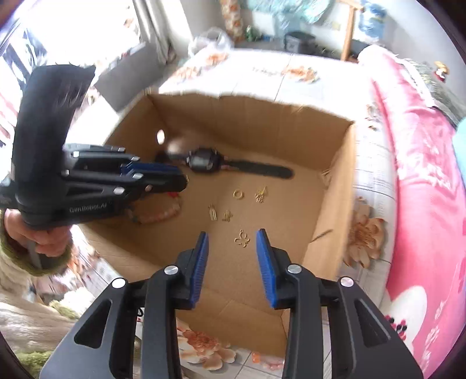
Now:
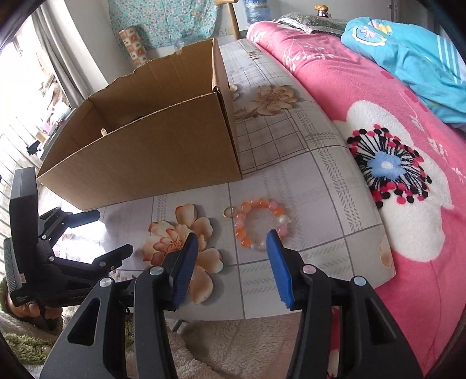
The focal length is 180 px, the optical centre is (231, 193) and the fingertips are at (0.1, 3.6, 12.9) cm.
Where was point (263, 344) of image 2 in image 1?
out of view
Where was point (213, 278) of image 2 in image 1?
[224, 363]
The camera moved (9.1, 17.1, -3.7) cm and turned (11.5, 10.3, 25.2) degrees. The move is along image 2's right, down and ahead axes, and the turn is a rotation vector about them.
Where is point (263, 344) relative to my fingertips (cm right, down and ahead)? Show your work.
Same point in image 1: out of view, so can't triangulate
Depth by eye: about 12.1 cm
Right of the camera: about 3.0 cm
Down from the camera: about 14.1 cm
From the fingertips = (right, down, depth) - fingertips = (3.0, 14.1, 12.1) - (0.1, 3.6, 12.9) = (2.9, 10.5, -0.8) cm
If I closed now, would that point be between the fingertips? no
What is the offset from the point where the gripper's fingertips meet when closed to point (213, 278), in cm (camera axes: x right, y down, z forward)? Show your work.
Same point in image 1: (224, 363)
Lens distortion: too large to triangulate
Depth by eye: about 15.6 cm
Right of the camera: about -1.6 cm
Down from the camera: about 8.0 cm
From the fingertips = (right, down, depth) - fingertips = (-1.6, 8.0, 15.6) - (0.1, 3.6, 12.9) = (-1.7, 4.4, 2.7) cm
If I closed now, would that point be between the fingertips? no
